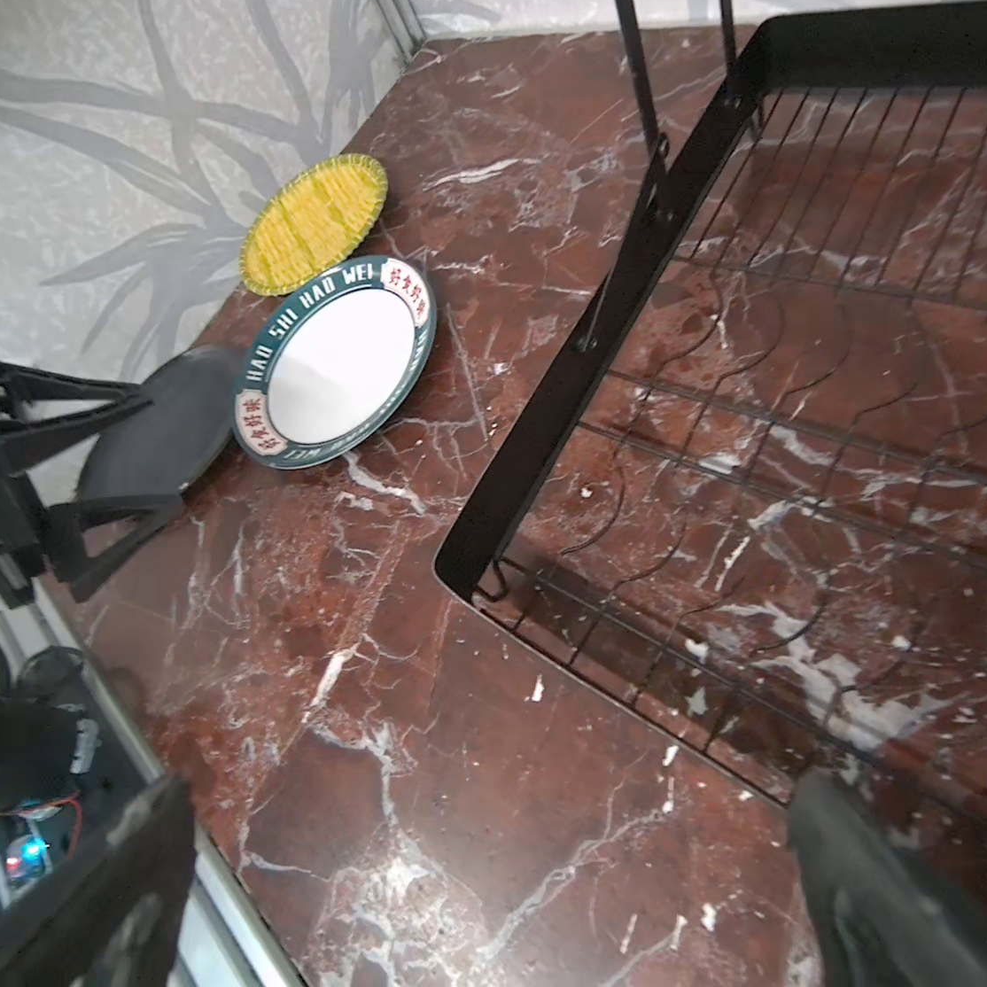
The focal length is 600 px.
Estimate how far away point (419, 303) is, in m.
0.50
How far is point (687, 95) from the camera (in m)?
0.50
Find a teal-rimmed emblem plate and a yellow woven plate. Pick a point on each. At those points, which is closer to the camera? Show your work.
Teal-rimmed emblem plate: at (351, 361), depth ≈ 51.5 cm
Yellow woven plate: at (315, 221), depth ≈ 63.6 cm
Comparison: 51.5 < 63.6
Closer: teal-rimmed emblem plate
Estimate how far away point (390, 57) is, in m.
0.79
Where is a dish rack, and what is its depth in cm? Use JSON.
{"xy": [912, 497], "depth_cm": 29.9}
